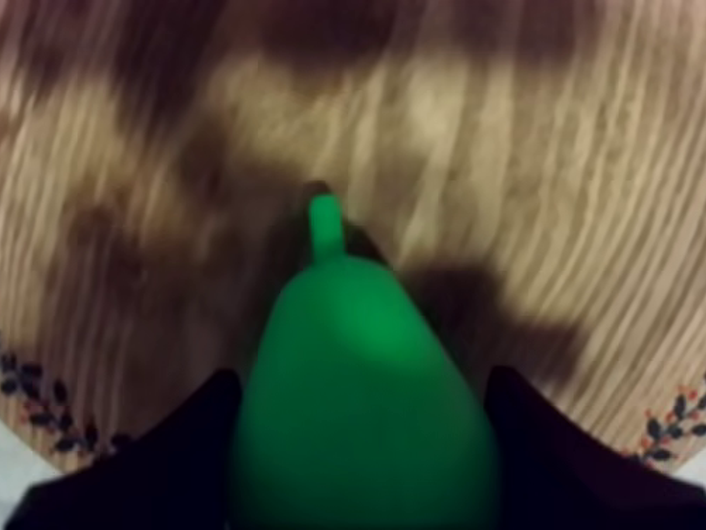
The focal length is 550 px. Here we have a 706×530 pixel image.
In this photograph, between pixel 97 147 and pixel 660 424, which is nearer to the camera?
pixel 97 147

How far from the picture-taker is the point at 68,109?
118 mm

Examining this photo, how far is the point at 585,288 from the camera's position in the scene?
0.14 meters

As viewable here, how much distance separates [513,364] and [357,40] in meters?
0.09

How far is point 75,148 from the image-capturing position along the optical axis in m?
0.12

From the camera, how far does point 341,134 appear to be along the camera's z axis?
12.3 centimetres

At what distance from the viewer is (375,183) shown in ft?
0.42

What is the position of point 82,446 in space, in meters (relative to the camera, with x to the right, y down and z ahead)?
(-0.082, 0.054, 0.145)

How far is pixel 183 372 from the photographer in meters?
0.14

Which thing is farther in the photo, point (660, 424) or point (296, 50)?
point (660, 424)

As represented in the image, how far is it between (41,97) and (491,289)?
0.12 meters

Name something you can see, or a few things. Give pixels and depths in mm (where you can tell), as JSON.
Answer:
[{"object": "pear", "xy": [355, 403]}, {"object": "board", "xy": [575, 169], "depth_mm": 126}]

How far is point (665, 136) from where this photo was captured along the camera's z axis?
12.2cm

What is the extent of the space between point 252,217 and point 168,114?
3.2 centimetres

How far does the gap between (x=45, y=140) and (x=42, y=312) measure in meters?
0.05

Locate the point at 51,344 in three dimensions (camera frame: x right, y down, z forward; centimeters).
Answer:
(-8.4, 2.2, 13.5)

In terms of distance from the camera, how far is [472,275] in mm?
135
